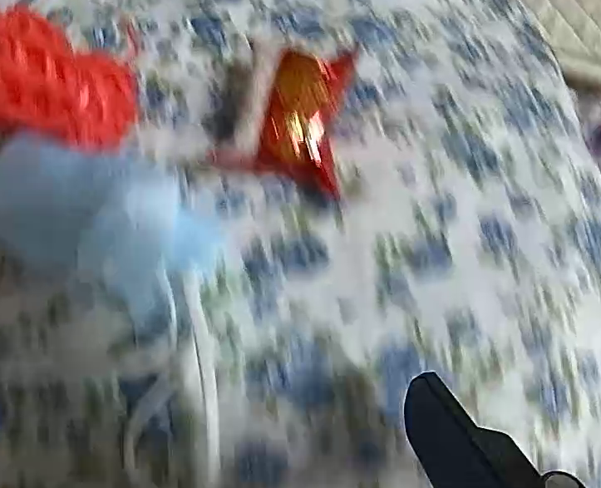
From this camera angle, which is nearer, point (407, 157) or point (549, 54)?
point (407, 157)

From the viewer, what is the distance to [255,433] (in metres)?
0.127

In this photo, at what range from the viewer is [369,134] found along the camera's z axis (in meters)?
0.183

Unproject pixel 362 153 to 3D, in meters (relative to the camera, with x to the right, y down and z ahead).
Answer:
(0.022, -0.032, 0.179)

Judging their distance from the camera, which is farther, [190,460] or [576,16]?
[576,16]

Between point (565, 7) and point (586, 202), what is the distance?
0.945 ft

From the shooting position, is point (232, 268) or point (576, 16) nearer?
point (232, 268)

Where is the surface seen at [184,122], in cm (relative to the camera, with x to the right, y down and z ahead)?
(-4.0, -4.3, 17.6)

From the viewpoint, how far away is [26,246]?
12.2 centimetres

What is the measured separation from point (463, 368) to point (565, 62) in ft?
1.122

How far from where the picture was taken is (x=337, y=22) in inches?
8.57

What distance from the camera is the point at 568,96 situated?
0.212 m

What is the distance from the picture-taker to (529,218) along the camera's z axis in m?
0.172

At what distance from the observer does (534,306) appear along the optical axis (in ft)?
0.508

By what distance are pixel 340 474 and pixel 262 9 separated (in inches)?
7.52

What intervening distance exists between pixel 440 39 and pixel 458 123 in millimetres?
57

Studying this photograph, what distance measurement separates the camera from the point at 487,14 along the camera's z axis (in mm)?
241
